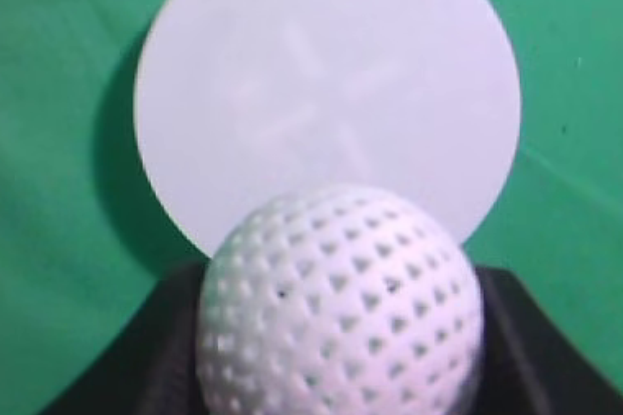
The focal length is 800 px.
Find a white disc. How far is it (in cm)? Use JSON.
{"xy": [327, 51], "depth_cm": 25.1}
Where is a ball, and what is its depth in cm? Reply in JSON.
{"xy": [338, 350], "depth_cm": 9.0}
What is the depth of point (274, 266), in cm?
9.5
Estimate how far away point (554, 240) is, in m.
0.242
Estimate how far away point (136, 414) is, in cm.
8.0
